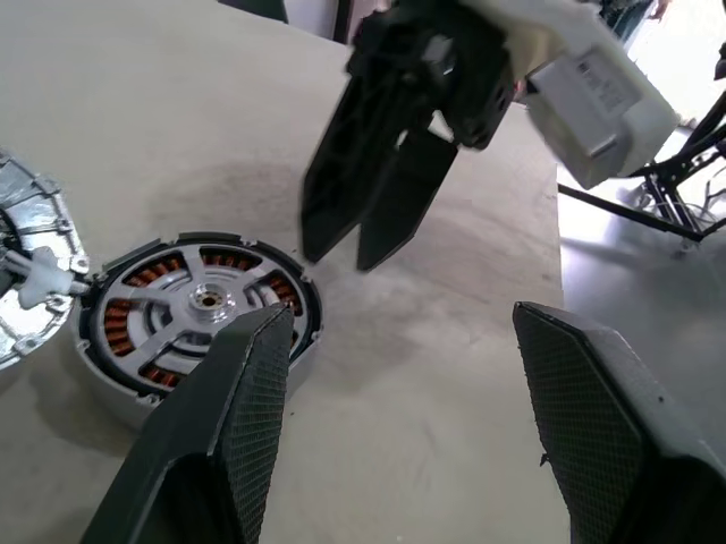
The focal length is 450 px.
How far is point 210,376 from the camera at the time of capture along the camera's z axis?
7.0 cm

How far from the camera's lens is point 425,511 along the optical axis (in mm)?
157

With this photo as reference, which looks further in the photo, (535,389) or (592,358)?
(535,389)

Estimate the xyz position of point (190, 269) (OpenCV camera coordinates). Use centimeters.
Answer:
(-6.0, -0.2, 15.7)

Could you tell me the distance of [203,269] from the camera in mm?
159

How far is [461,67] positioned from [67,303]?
5.63 inches

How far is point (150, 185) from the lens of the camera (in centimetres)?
25.8

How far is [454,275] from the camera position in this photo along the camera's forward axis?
26.8cm

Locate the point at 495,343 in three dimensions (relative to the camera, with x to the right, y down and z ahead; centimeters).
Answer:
(6.9, 3.6, 23.2)

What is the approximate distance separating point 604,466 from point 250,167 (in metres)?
0.269

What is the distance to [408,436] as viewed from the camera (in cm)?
17.9

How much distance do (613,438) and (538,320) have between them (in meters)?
0.032

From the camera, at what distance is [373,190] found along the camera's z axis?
6.49 inches

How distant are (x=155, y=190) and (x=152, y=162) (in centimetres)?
3.0

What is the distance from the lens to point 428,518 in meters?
0.156

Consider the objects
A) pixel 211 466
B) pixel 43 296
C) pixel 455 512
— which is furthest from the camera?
pixel 455 512

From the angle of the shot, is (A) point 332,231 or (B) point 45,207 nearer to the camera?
(B) point 45,207

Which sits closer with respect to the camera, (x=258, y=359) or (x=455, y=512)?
(x=258, y=359)

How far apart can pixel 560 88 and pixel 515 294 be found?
149 millimetres

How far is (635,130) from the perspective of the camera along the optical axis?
0.432ft

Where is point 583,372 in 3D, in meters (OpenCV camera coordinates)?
(0.036, 0.016, 0.073)

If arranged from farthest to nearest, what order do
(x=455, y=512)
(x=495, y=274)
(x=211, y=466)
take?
(x=495, y=274) → (x=455, y=512) → (x=211, y=466)

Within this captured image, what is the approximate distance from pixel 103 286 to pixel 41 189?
3.3cm
